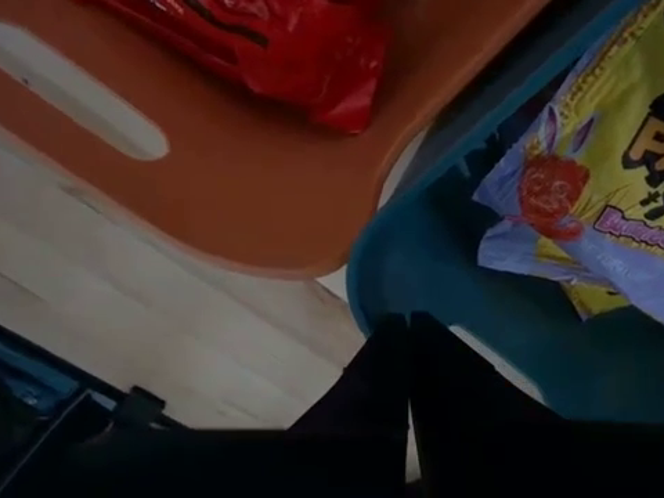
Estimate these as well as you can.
Input: From the camera, how far is pixel (386,125)? A rough figure will do.
Output: 119mm
Input: Along the viewing direction, how far away is pixel (134,336)? A rough figure will do.
Output: 282mm
Input: camera to pixel (116,32) longer than camera to pixel (325,292)?
Output: No
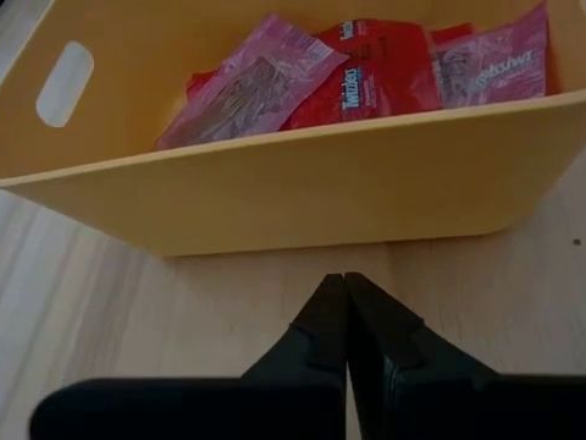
Input: From the camera, how far is pixel (453,28)? A rough figure will do.
Output: 192mm
Input: Along the viewing direction, how far away is pixel (178,238)? A rough figure will do.
Output: 154mm
Input: camera to pixel (0,276) longer than camera to pixel (309,256)?
Output: Yes
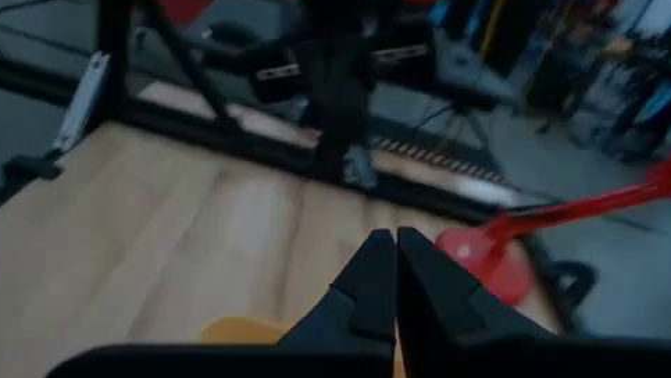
Input: From the camera, how far is pixel (31,186)? A rough figure will do.
Output: 543mm
Input: Along the viewing direction, how far away is pixel (307,211)? A rough figure will do.
Output: 676mm
Input: camera to pixel (650,72) longer than camera to pixel (159,238)?
Output: Yes
